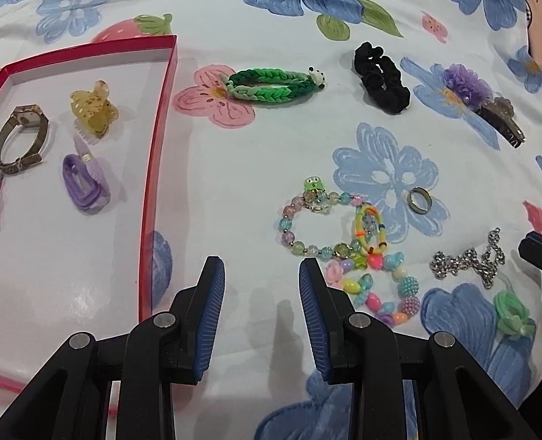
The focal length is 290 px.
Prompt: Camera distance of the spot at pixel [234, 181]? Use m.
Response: about 0.192 m

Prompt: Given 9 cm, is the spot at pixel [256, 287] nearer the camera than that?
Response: no

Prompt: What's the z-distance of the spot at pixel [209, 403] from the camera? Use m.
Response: about 0.128 m

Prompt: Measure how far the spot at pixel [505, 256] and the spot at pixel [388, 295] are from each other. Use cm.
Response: about 15.7 cm

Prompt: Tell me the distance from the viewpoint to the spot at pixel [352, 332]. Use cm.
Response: about 7.7 cm

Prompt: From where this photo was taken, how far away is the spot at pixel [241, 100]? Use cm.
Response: about 22.4 cm

